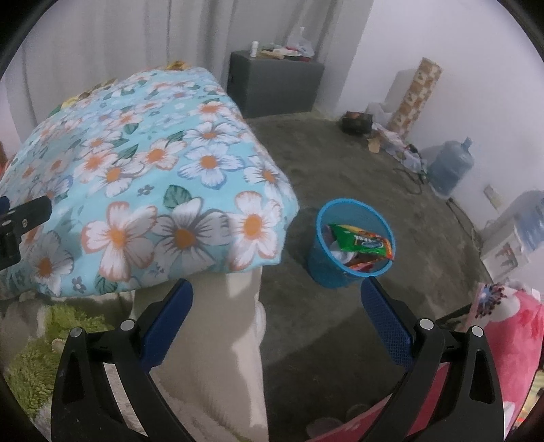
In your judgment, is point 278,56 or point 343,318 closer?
point 343,318

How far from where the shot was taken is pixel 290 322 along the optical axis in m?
0.585

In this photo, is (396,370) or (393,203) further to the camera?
(393,203)

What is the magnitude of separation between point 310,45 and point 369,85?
55.2 centimetres

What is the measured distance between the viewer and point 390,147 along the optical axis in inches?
49.86

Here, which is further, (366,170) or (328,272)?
(366,170)

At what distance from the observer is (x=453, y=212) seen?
111.2 cm

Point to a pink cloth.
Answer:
[510,333]

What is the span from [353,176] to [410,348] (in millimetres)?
1092

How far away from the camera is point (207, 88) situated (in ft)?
1.068

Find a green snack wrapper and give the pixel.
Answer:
[360,241]

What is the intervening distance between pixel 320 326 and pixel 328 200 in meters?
0.540

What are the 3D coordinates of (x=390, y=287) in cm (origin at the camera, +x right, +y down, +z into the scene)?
(45.8, 25.8, 70.5)

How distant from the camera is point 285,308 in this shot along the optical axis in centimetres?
60.7

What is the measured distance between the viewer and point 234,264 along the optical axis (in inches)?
6.46

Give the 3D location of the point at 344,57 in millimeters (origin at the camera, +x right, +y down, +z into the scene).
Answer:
(492, -1161, 1070)

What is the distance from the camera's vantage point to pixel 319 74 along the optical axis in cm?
112.9

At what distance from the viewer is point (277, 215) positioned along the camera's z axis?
0.182 meters

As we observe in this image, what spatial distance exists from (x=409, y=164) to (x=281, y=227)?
4.817 ft
